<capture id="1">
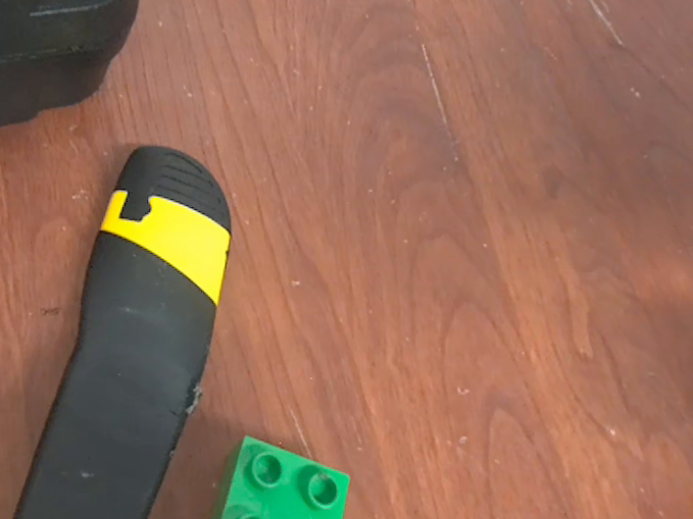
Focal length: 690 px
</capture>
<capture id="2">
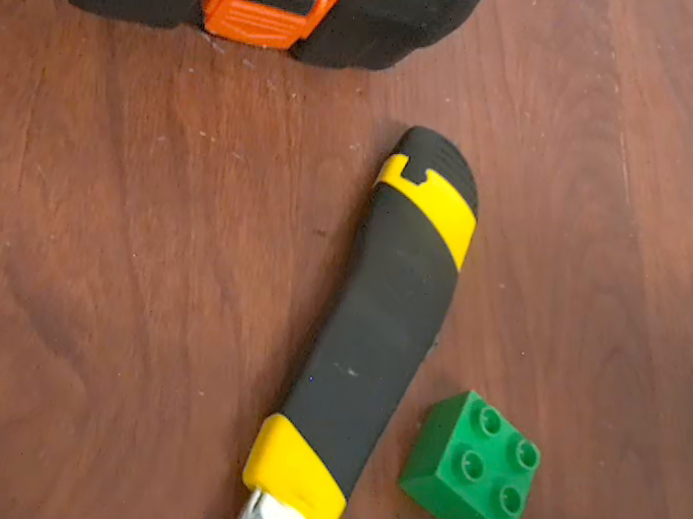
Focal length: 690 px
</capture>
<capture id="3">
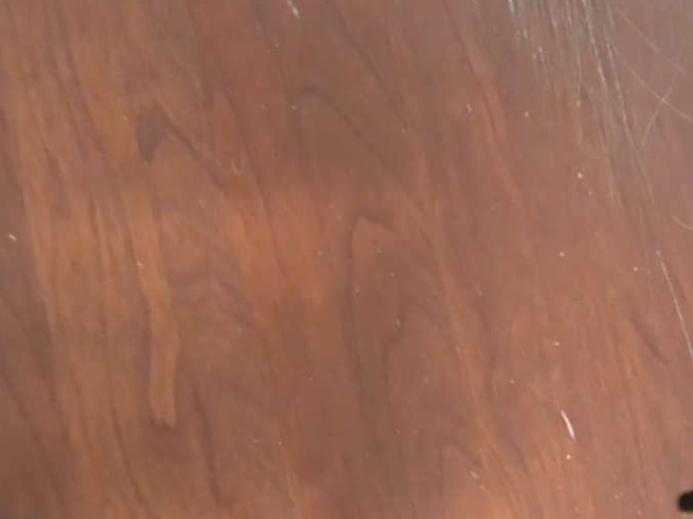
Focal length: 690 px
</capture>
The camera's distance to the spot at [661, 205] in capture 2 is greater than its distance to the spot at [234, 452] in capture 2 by 15.9 centimetres.
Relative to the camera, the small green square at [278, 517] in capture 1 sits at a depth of 17.2 centimetres.
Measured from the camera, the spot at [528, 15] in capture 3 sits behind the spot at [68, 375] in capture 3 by 19.9 centimetres.
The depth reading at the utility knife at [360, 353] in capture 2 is 20.3 centimetres.
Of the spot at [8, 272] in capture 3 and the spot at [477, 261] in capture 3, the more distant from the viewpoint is the spot at [477, 261] in capture 3.
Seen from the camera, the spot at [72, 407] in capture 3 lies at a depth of 14.1 centimetres.
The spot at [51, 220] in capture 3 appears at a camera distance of 14.9 centimetres.
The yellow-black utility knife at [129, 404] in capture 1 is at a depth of 17.2 centimetres.
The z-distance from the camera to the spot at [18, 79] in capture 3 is 15.4 centimetres.
